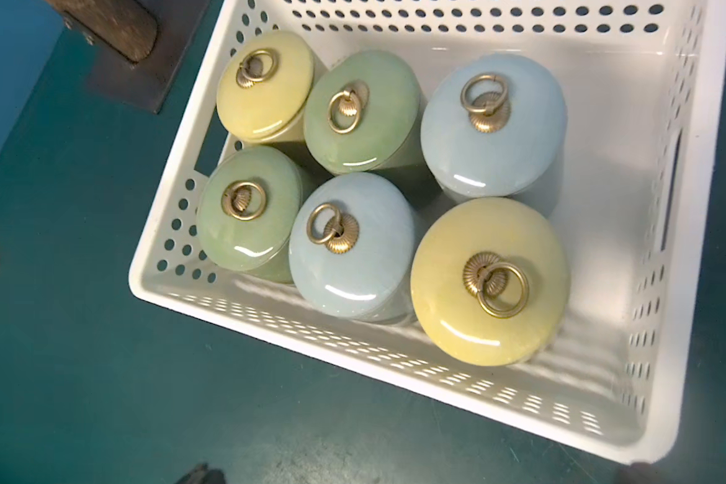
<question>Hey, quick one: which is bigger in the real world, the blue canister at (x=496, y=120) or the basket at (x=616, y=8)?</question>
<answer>basket</answer>
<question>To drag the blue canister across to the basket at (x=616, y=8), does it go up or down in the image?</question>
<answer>up</answer>
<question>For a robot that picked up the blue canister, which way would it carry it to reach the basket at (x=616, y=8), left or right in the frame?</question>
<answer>right</answer>
